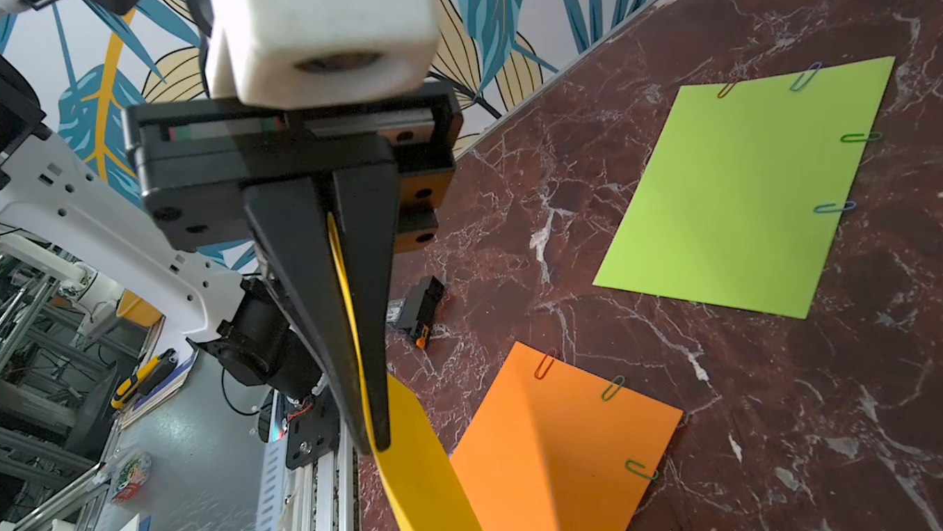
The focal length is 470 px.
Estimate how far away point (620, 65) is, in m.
0.53
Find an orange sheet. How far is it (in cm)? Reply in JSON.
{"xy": [546, 449], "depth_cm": 35.1}
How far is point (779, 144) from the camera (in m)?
0.36
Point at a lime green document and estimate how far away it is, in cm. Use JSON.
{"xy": [722, 235], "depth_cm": 35.3}
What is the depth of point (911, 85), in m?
0.33
